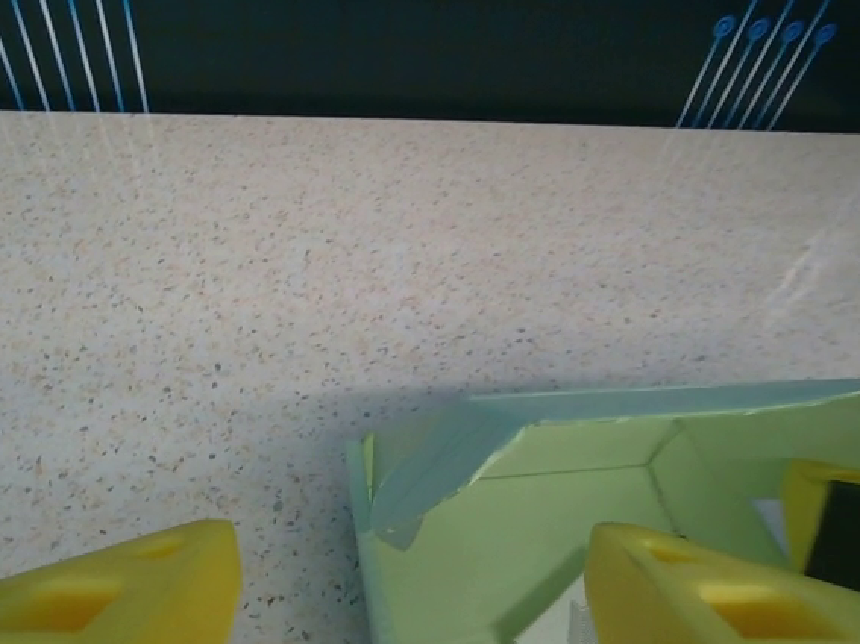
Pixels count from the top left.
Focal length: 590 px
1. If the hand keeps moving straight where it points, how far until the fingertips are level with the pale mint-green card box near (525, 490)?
14.4 cm.
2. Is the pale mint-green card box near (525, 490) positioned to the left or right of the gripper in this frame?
Right.
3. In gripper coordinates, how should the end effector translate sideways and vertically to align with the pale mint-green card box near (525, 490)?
5.2 cm to the right and 11.4 cm down.
